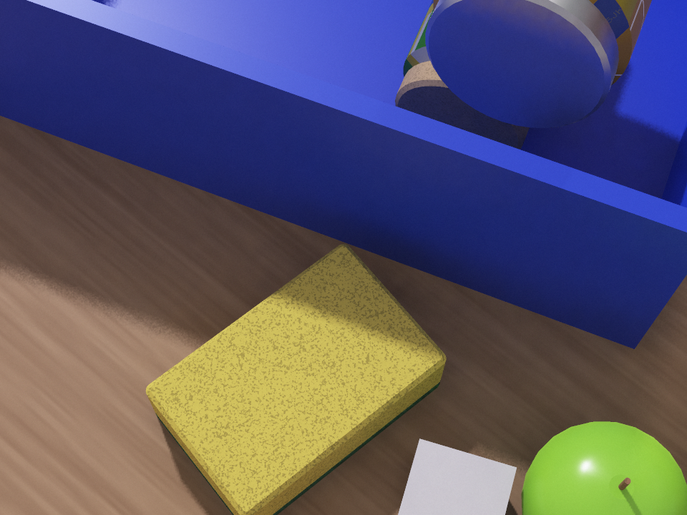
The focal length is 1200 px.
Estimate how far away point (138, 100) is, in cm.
52.1
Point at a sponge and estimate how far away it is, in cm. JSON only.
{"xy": [297, 385], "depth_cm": 50.4}
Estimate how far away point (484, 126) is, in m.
0.546
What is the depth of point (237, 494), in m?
0.485
